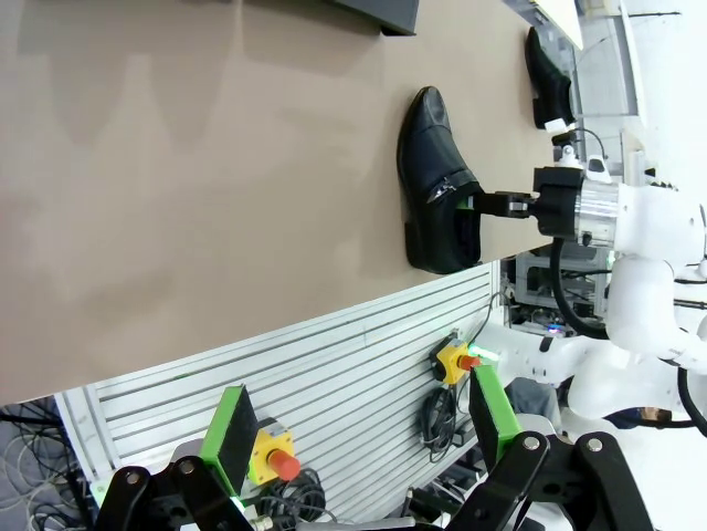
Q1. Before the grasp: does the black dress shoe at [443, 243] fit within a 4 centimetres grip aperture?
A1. no

